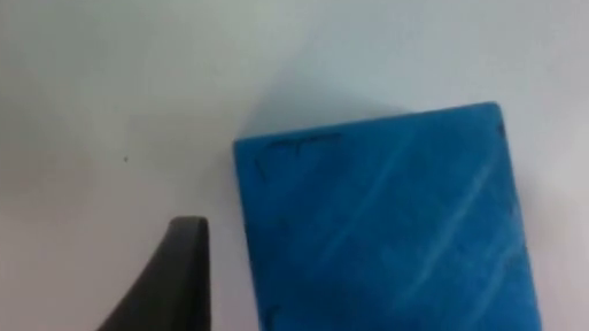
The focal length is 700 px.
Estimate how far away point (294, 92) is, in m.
0.172
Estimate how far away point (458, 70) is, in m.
0.173
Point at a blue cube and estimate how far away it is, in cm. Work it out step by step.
Position in the image: (389, 224)
Endpoints: (249, 256), (521, 217)
Span in the image = √((521 - 249)² + (256 - 217)²) = 275 px
Physical span ≈ 4.7 cm
Depth = focal length × physical span / span in the image = 700 × 4.7 / 275 = 12.0 cm
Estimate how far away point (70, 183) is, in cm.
17.0
